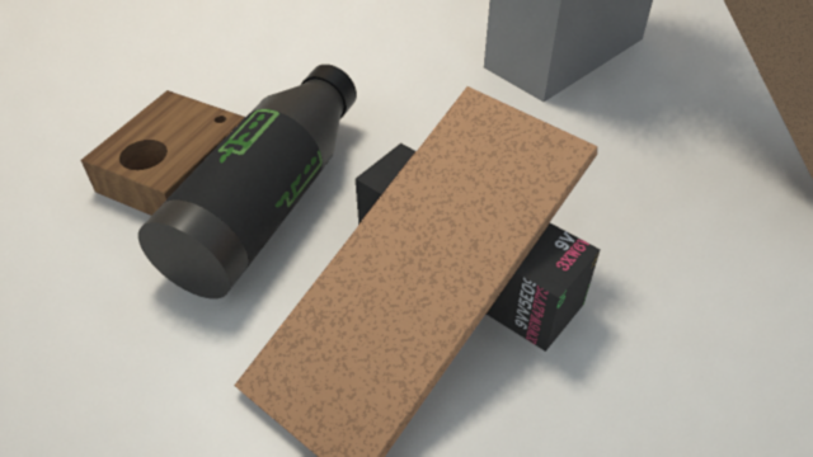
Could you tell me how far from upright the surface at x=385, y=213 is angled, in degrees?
68
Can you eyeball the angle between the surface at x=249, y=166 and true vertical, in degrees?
67
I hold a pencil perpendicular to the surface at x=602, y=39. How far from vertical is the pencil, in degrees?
90
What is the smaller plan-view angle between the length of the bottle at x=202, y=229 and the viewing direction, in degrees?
24
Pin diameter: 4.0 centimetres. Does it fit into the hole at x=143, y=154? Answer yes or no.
No.
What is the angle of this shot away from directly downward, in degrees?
43
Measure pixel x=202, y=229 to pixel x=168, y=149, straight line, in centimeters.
8.8
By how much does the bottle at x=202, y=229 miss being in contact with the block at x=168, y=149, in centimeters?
0.8
